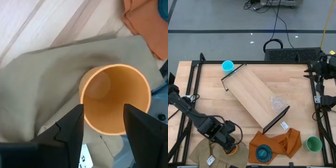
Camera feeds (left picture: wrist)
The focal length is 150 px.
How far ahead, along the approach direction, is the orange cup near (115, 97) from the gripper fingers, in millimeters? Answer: 109 millimeters.
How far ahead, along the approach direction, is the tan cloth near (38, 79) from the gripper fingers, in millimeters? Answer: 97 millimeters.
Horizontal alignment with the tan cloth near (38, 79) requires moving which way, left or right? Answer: Left.
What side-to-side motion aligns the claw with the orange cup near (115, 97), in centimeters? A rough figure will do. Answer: Right: 3 centimeters.
